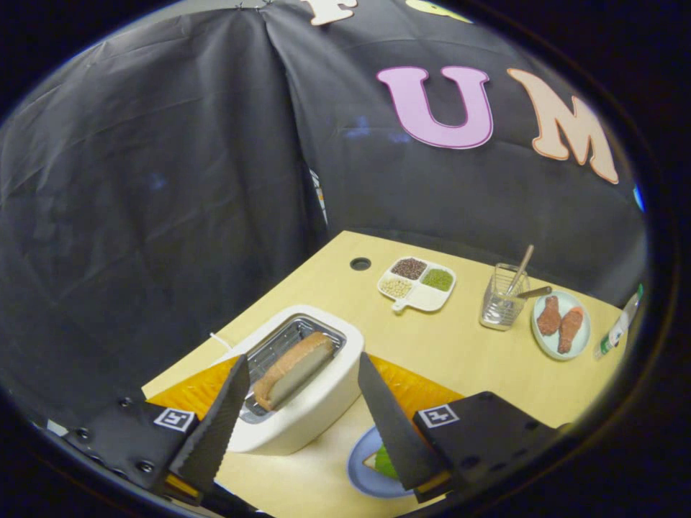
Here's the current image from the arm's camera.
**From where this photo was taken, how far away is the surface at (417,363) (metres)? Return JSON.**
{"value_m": 0.356}

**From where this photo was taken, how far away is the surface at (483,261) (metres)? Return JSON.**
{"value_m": 0.655}

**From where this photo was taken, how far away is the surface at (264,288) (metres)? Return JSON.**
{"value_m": 0.817}

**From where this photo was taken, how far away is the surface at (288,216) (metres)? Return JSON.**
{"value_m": 0.800}

